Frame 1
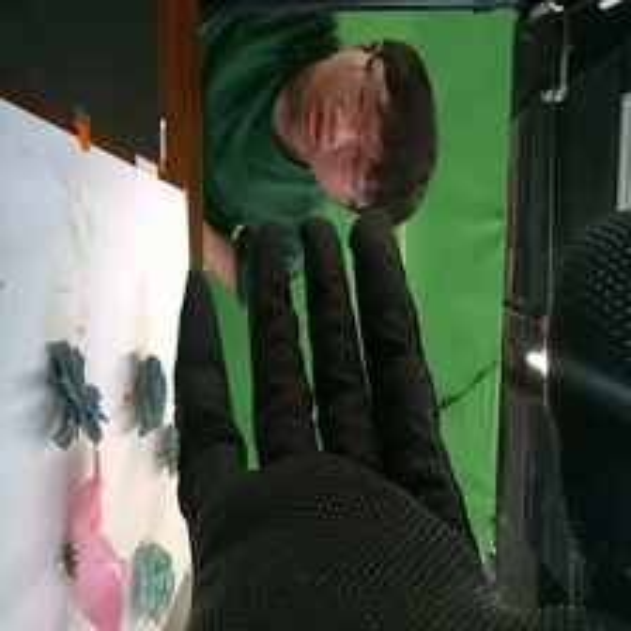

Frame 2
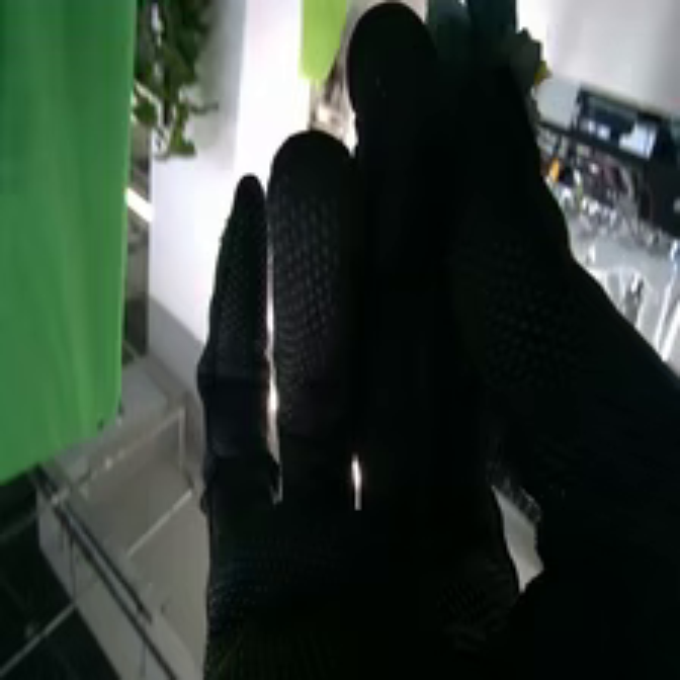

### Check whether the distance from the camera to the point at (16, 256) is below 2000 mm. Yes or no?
yes

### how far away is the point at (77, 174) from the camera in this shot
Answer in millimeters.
1025

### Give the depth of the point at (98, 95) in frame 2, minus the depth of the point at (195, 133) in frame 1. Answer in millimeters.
514

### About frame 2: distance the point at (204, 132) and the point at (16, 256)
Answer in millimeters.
1645

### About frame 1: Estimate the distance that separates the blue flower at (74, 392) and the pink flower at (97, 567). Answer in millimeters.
76

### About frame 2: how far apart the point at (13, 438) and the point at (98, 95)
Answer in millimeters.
735

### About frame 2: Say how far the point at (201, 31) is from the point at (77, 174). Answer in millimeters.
1590

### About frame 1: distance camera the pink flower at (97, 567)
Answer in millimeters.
236

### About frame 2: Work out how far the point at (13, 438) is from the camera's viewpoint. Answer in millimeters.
1159

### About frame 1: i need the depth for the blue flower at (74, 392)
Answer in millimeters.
229

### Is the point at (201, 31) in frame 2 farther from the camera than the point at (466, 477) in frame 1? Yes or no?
yes

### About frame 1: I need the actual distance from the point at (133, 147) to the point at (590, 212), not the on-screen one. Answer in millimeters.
3398

